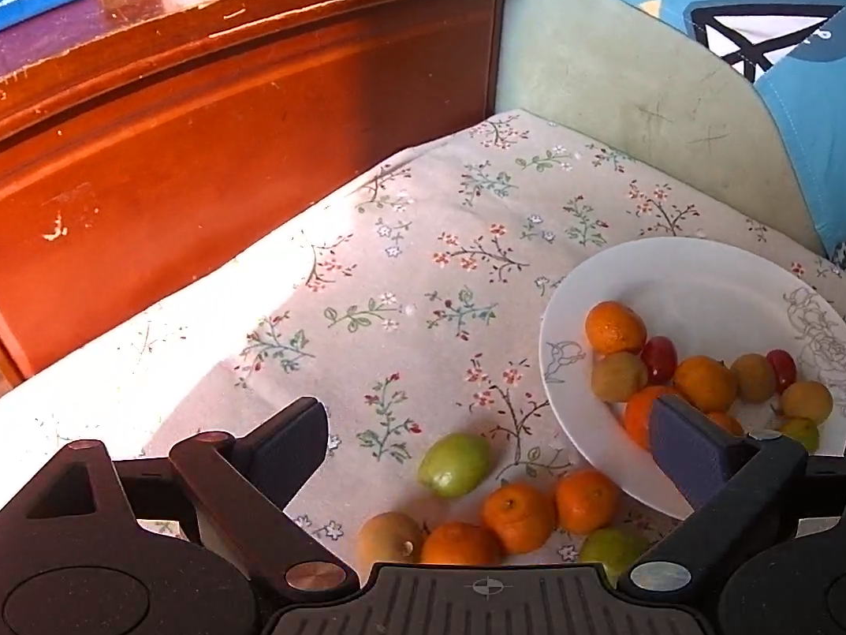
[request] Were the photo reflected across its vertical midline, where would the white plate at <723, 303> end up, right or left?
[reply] Left
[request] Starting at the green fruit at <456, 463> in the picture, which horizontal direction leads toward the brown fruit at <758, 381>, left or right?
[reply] Right
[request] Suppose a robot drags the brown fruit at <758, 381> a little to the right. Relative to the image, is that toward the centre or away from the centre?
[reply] Away from the centre
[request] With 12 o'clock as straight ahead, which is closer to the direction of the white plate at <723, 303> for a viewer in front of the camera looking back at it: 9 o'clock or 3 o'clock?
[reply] 9 o'clock
